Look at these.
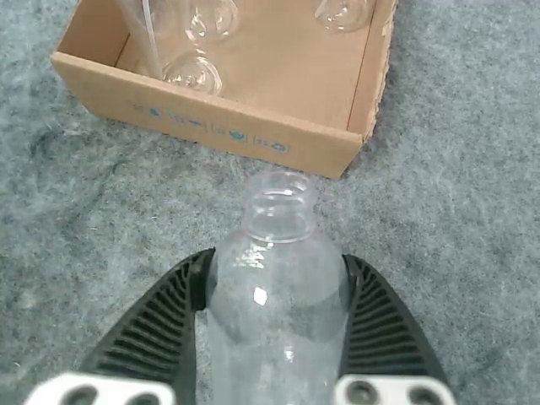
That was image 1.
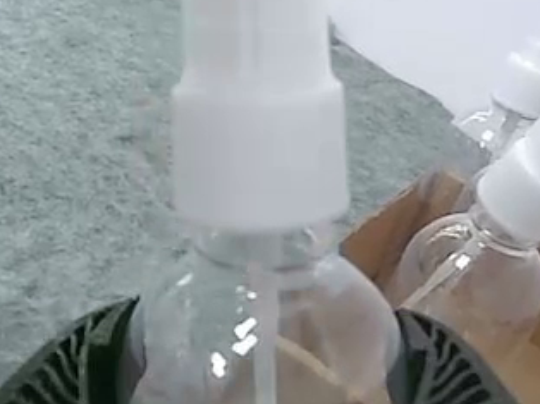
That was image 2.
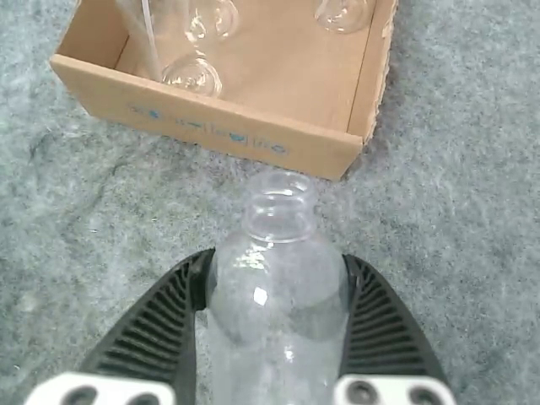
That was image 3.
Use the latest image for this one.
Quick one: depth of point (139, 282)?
20.3 centimeters.
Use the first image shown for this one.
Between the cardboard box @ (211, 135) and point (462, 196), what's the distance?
14.7 centimeters.
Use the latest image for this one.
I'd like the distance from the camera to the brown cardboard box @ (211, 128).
19.6 centimeters.
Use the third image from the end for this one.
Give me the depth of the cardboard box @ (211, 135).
20.6 centimeters.
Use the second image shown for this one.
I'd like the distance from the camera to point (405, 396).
11.5 centimeters.
